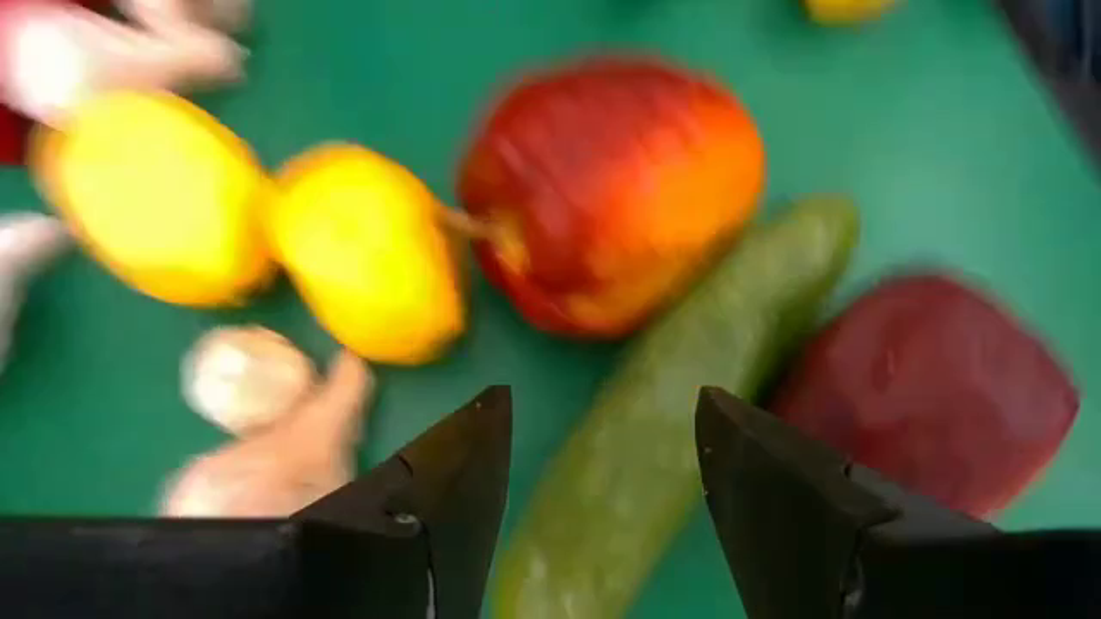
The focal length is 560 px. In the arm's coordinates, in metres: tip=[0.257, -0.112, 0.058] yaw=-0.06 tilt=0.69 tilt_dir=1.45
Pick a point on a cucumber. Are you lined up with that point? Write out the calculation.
Cucumber: at (616, 492)
Going straight down, the gripper lands at: (589, 434)
Error right in the picture ≈ 0.006 m
Error up in the picture ≈ -0.014 m
Picture right, in the arm's axes = (cos(yaw), sin(yaw)) = (cos(-0.06), sin(-0.06)) = (0.998, -0.060)
Picture up, in the arm's axes = (-sin(yaw), cos(yaw)) = (0.060, 0.998)
Move = error right * picture right + error up * picture up = 0.006 * (0.998, -0.060) + (-0.014) * (0.060, 0.998) = (0.005, -0.014) m
Target = tip + move = (0.257, -0.112) + (0.005, -0.014) = (0.262, -0.126) m
Distance to move = sqrt(0.005^2 + (-0.014)^2) = 0.015 m
Lined up (within 0.02 m)? 0.015 < 0.02, so yes
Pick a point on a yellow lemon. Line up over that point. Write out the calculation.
Yellow lemon: at (356, 238)
Going straight down, the gripper lands at: (589, 434)
Error right in the picture ≈ -0.061 m
Error up in the picture ≈ 0.049 m
Picture right, in the arm's axes = (cos(yaw), sin(yaw)) = (cos(-0.06), sin(-0.06)) = (0.998, -0.060)
Picture up, in the arm's axes = (-sin(yaw), cos(yaw)) = (0.060, 0.998)
Move = error right * picture right + error up * picture up = -0.061 * (0.998, -0.060) + 0.049 * (0.060, 0.998) = (-0.058, 0.053) m
Target = tip + move = (0.257, -0.112) + (-0.058, 0.053) = (0.199, -0.059) m
Distance to move = sqrt((-0.058)^2 + 0.053^2) = 0.079 m
Lined up before moving (within 0.02 m)? 0.079 >= 0.02, so no
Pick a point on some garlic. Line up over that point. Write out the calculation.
Garlic: at (246, 372)
Going straight down, the gripper lands at: (589, 434)
Error right in the picture ≈ -0.090 m
Error up in the picture ≈ 0.017 m
Picture right, in the arm's axes = (cos(yaw), sin(yaw)) = (cos(-0.06), sin(-0.06)) = (0.998, -0.060)
Picture up, in the arm's axes = (-sin(yaw), cos(yaw)) = (0.060, 0.998)
Move = error right * picture right + error up * picture up = -0.090 * (0.998, -0.060) + 0.017 * (0.060, 0.998) = (-0.089, 0.022) m
Target = tip + move = (0.257, -0.112) + (-0.089, 0.022) = (0.168, -0.090) m
Distance to move = sqrt((-0.089)^2 + 0.022^2) = 0.092 m
Lined up before moving (within 0.02 m)? 0.092 >= 0.02, so no
